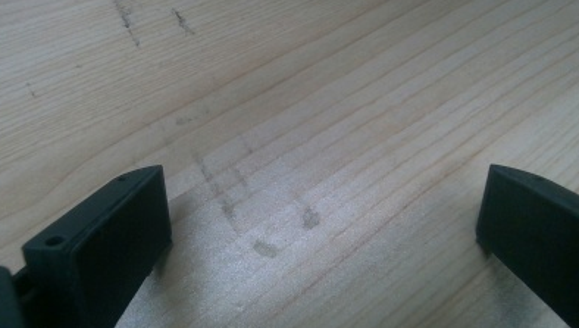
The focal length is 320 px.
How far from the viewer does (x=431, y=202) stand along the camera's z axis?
0.359 feet

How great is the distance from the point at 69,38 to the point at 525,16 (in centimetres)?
20.7

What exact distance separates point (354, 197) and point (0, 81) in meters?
0.15

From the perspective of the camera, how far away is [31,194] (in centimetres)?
10.8

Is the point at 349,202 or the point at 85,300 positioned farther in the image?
the point at 349,202

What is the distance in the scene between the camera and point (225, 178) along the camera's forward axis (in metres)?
0.11

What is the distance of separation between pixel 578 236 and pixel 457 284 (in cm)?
4.4

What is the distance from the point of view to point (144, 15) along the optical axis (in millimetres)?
143

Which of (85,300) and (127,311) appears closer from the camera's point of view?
(85,300)

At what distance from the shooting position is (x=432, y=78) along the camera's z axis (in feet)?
0.43

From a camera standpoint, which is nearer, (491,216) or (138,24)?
(491,216)

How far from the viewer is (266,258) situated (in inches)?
3.97

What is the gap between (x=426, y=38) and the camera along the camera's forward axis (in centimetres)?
14.1

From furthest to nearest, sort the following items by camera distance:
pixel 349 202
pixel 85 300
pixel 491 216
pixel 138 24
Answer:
pixel 138 24 > pixel 349 202 > pixel 491 216 > pixel 85 300

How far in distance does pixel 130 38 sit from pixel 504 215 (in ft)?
0.50

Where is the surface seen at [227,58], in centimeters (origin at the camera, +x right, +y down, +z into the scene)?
(-2.6, -4.5, 13.4)

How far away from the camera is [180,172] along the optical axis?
0.11 meters

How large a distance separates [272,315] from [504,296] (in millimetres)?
71

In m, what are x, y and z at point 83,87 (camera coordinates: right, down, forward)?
(-0.083, -0.031, 0.126)

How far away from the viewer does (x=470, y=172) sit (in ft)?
0.38

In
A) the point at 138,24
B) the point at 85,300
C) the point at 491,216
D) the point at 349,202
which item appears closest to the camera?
the point at 85,300

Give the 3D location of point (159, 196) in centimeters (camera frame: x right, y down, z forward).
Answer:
(-3.4, 0.8, 8.3)
